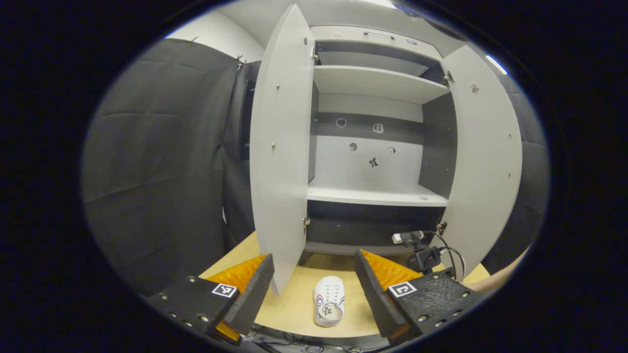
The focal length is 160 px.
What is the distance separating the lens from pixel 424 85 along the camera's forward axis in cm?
33.6

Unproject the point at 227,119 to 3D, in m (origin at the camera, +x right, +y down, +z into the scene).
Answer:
(-0.563, -0.431, 0.848)

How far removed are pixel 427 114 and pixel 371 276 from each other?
0.701 m

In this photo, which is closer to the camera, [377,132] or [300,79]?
[300,79]

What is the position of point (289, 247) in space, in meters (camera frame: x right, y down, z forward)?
(-0.054, 0.177, 0.317)

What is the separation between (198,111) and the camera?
2.027 ft

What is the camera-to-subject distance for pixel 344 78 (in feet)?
1.420

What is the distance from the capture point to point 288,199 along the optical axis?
0.295 metres

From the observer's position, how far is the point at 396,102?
53.3 cm

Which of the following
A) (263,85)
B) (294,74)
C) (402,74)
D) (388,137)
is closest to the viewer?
(263,85)

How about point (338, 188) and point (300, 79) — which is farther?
point (338, 188)

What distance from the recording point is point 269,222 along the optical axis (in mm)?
220

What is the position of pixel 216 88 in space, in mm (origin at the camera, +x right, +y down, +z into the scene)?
(-572, -599, 645)

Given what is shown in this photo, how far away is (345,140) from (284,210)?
0.455 meters

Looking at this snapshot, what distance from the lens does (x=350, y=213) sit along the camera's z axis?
0.684m

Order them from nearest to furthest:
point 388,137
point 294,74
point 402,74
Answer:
point 294,74 → point 402,74 → point 388,137

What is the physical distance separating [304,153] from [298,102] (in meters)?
0.142

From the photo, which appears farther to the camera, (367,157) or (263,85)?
(367,157)

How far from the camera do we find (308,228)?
0.587 m

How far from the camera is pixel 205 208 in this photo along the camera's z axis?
702 millimetres

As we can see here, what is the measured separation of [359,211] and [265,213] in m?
0.553

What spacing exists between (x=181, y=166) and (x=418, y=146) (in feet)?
3.880

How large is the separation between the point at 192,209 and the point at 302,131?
0.794 m
